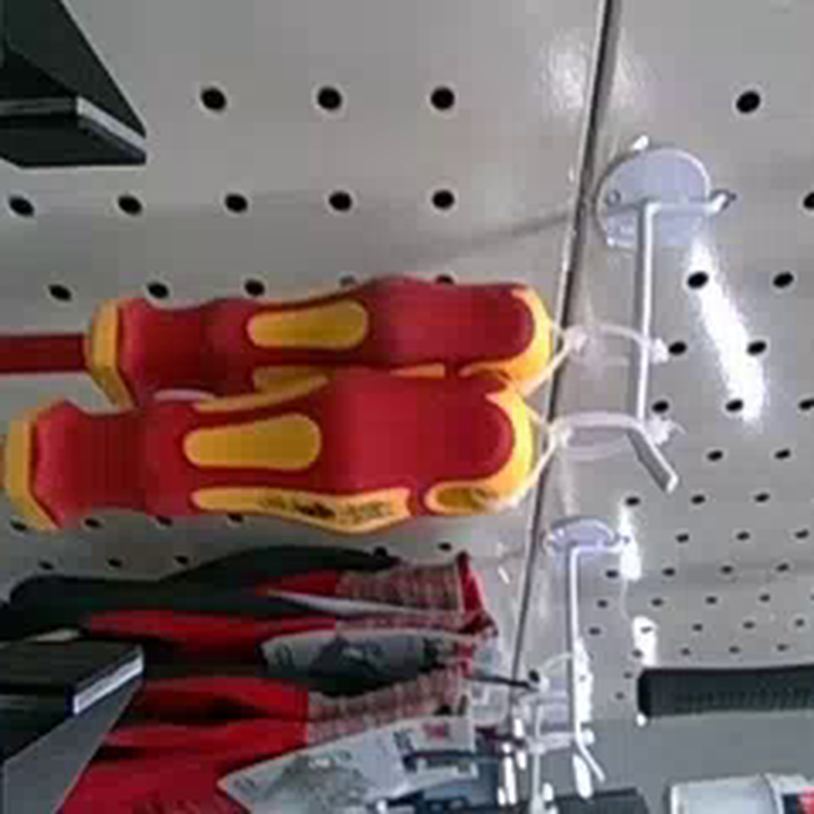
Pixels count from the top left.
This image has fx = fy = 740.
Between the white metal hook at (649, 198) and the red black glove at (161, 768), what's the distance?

237 mm

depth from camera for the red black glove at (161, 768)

237 mm

